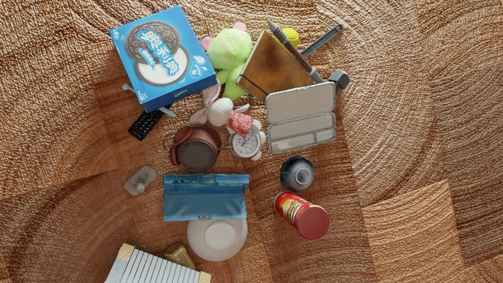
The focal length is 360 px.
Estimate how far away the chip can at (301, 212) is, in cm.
98.8
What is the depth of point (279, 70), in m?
0.995
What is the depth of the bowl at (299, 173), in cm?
106.7
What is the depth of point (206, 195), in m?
0.924
